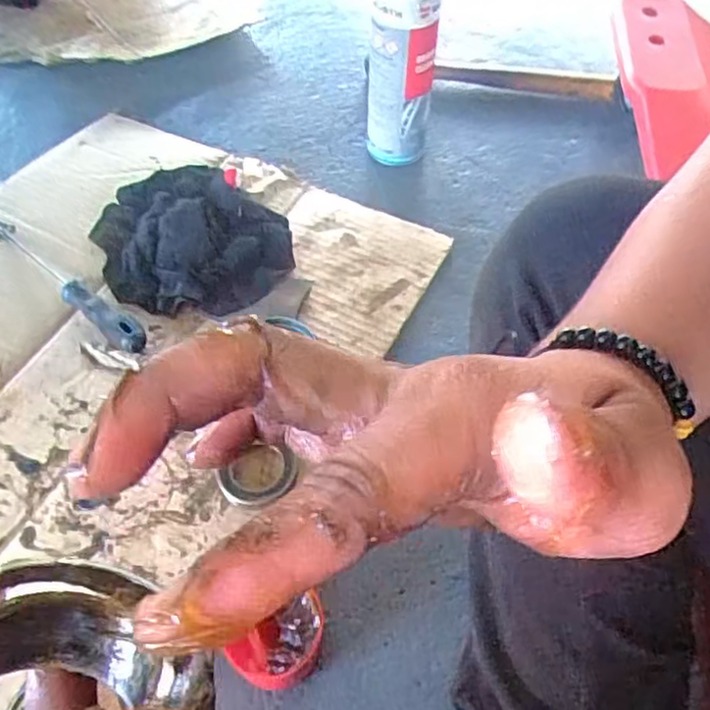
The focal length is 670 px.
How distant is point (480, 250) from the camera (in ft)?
2.23

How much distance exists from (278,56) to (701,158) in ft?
2.25

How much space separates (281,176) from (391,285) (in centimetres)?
18.7

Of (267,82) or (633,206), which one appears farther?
(267,82)

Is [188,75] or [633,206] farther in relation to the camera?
[188,75]

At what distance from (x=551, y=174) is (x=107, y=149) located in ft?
1.60

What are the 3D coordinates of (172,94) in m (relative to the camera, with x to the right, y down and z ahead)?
(-0.215, -0.307, 0.793)

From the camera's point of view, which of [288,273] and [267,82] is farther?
[267,82]

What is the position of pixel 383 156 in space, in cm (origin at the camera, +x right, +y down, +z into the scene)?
(3.2, -22.0, 74.6)

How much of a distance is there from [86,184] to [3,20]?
36.6 centimetres

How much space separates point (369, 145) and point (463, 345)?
0.886ft

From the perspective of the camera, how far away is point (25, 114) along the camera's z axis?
79.3 centimetres

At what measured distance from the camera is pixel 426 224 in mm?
694

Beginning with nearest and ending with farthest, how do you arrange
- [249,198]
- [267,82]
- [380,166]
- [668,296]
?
1. [668,296]
2. [249,198]
3. [380,166]
4. [267,82]

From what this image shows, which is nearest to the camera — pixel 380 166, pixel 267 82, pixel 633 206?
pixel 633 206

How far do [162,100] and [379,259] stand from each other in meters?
0.35

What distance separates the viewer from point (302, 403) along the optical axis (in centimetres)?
16.2

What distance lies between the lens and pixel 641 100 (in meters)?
0.66

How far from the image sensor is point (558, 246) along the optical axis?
41.1 centimetres

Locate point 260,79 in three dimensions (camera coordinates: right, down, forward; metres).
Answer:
(-0.117, -0.341, 0.835)

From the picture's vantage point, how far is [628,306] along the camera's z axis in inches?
10.76

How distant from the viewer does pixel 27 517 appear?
510 millimetres

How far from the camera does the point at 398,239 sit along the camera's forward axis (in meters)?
0.68
